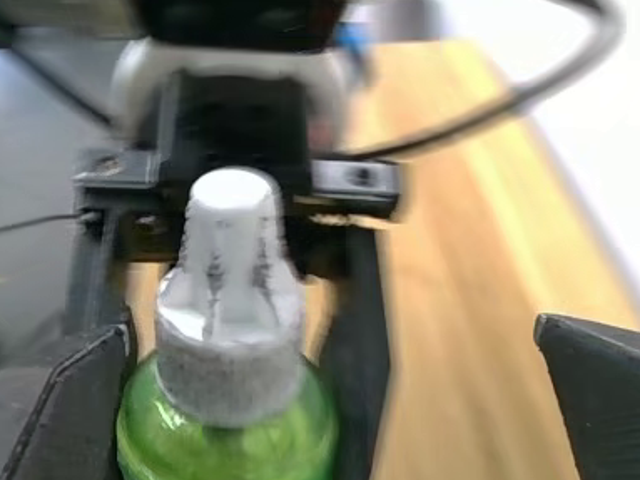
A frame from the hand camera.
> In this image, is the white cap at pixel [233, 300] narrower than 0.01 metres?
No.
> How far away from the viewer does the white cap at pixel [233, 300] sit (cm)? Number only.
10.0
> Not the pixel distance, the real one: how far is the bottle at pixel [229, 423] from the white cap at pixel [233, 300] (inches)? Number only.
0.9
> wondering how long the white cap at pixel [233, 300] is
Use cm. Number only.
4.2
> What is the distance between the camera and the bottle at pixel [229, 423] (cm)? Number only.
10.7
